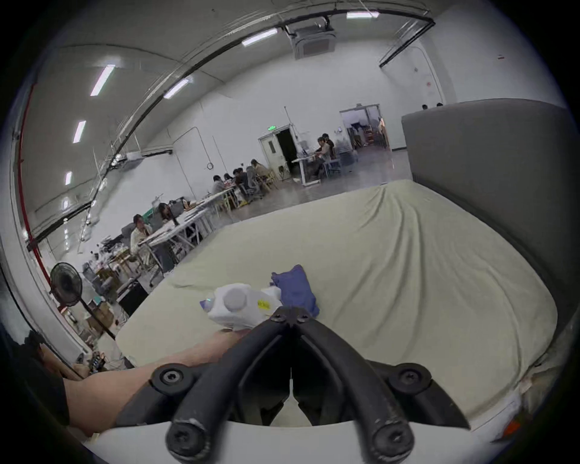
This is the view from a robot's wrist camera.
Query: Please tell me whether the spot at pixel (170,142) or the spot at pixel (159,276) is farther from the camera.
Result: spot at pixel (170,142)
Query: Please tell me whether the spot at pixel (202,297) or the spot at pixel (368,183) is farther from the camera.
Result: spot at pixel (368,183)
Query: Please tell me whether the spot at pixel (421,118) or the spot at pixel (304,143) is farther from the camera.
Result: spot at pixel (304,143)
